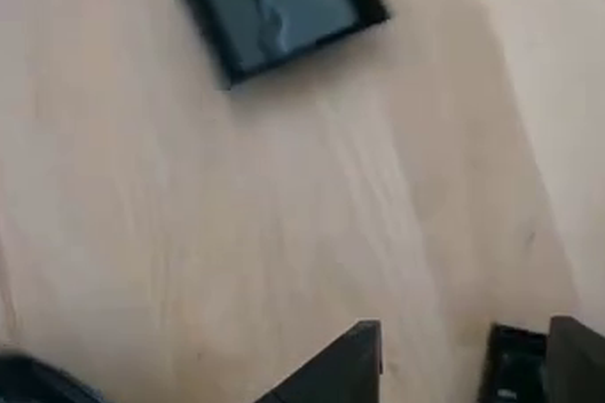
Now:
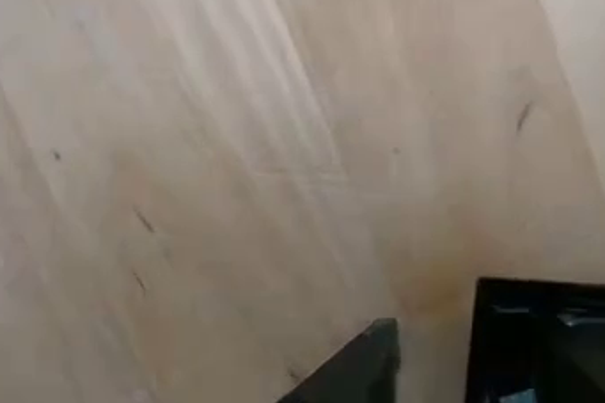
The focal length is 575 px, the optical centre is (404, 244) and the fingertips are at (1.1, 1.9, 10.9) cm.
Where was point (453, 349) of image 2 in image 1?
[477, 368]
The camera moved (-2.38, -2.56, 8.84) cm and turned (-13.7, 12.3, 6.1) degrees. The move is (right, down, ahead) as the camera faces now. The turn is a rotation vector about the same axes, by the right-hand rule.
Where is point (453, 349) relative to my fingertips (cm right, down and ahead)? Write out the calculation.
Same point in image 1: (477, 368)
Lens distortion: small
With the camera's turn undone = (477, 368) rotated by (13.7, -12.3, -6.1) degrees = (358, 226)
Shift in y = 226 - 349 = -123 px
Pixels from centre = 226 - 244 = -18 px
Depth = (focal length * move down - pixels from centre * move ahead) / shift = (575 * (-2.56) - (-18) * 8.84) / (-123) = (-1472 - (-159.12)) / (-123) = -1312.88 / (-123) = 10.7 cm
Right of the camera = (x - centre x) * depth / focal length = (453 - 404) * 10.7 / 575 = 0.9 cm
Down from the camera = (y - centre y) * depth / focal length = (349 - 244) * 10.7 / 575 = 2.0 cm
From the fingertips = (right, down, depth) - fingertips = (0.9, 2.0, 10.7) - (1.1, 1.9, 10.9) = (-0.2, 0.1, -0.2) cm
Between the fingers? yes
